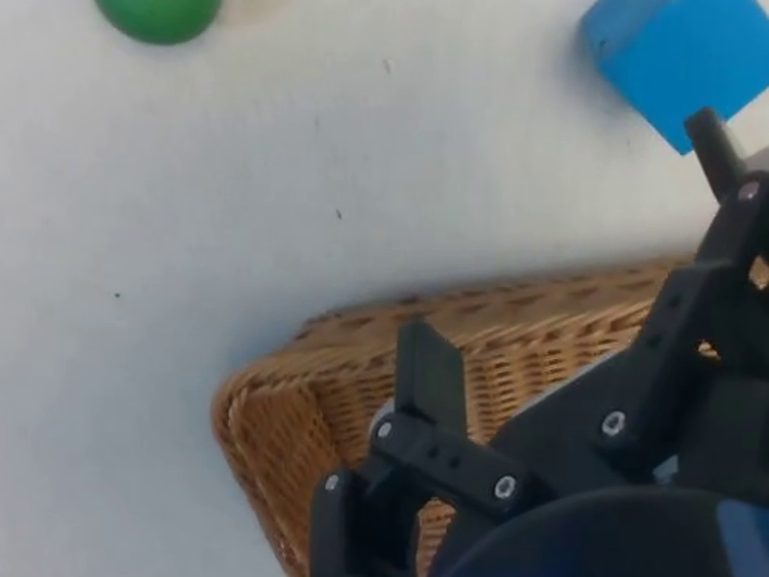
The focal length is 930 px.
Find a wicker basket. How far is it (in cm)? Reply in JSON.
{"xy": [290, 416], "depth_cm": 44.0}
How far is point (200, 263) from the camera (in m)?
0.42
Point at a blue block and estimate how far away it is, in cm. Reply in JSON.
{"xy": [686, 48], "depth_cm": 30.5}
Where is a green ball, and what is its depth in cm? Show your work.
Pixel: (155, 13)
Edges: (105, 13), (215, 13)
Apparent size = 215 - 105 = 110 px
Physical size: about 3.6 cm
Distance from the camera = focal length * physical size / apparent size = 930 * 3.6 / 110 = 30.4 cm
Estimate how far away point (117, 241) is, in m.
0.42
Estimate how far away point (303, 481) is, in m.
0.45
